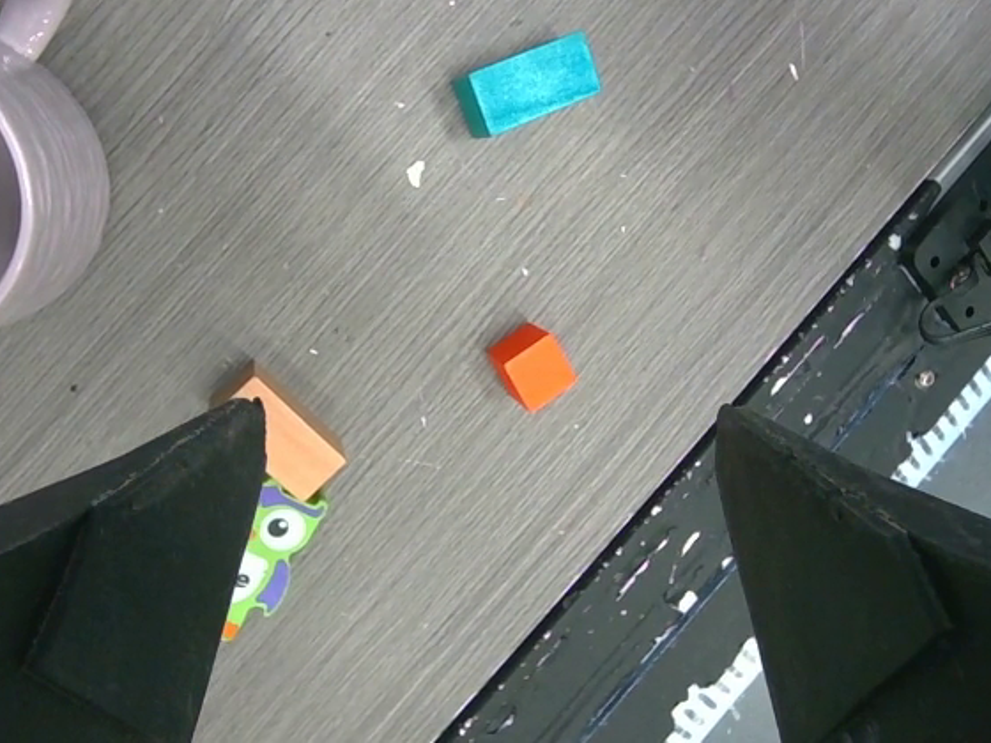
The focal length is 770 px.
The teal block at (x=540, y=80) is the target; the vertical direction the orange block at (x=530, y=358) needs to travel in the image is up.
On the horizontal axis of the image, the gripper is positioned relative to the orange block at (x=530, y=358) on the left.
